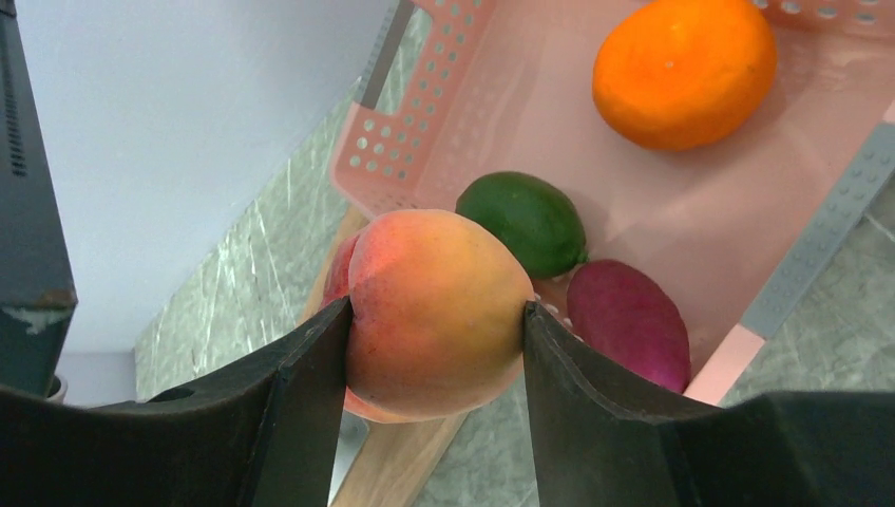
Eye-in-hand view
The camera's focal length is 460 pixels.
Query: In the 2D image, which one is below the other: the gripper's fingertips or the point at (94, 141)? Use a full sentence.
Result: In the 2D image, the gripper's fingertips are below the point at (94, 141).
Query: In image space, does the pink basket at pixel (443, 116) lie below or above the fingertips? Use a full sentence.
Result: In the frame, the pink basket at pixel (443, 116) is above the fingertips.
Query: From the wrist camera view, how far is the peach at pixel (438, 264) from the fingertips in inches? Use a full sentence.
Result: From the end effector fingertips to the peach at pixel (438, 264) it is 0.9 in.
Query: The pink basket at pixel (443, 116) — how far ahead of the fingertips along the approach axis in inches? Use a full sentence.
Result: The forward offset of the pink basket at pixel (443, 116) from the gripper's fingertips along the approach axis is 9.9 in.
